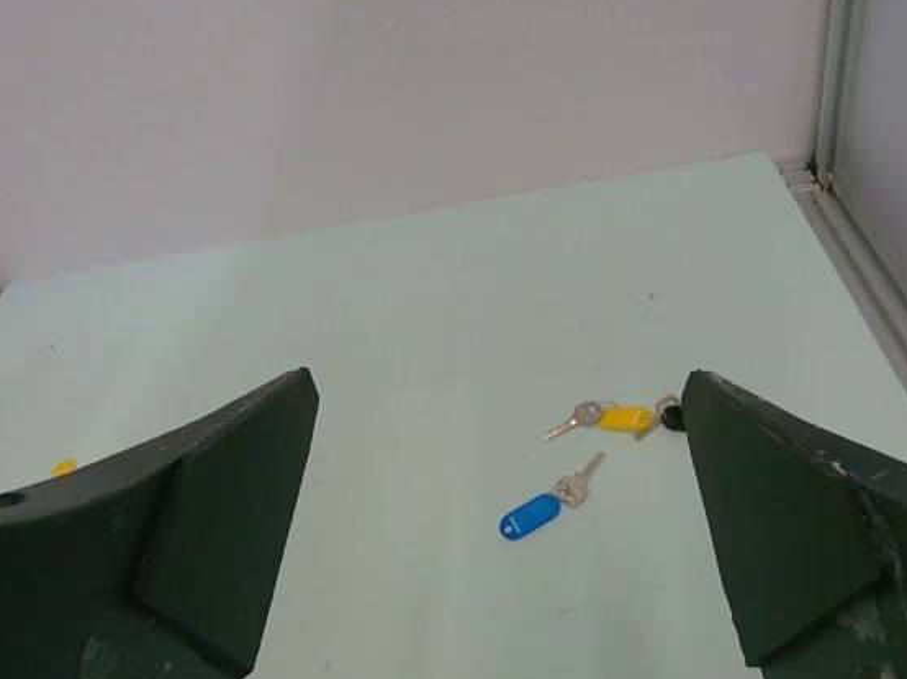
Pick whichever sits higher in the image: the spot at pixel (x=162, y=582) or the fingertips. In the image, the fingertips appear higher than the spot at pixel (x=162, y=582).
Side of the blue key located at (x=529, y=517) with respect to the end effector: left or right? The blue key located at (x=529, y=517) is positioned to the gripper's right.
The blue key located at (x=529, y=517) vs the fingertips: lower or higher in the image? In the image, the blue key located at (x=529, y=517) appears lower than the fingertips.
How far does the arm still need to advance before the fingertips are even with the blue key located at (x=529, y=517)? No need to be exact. Measured along the approach axis, the fingertips are short of the blue key located at (x=529, y=517) by 10 centimetres.
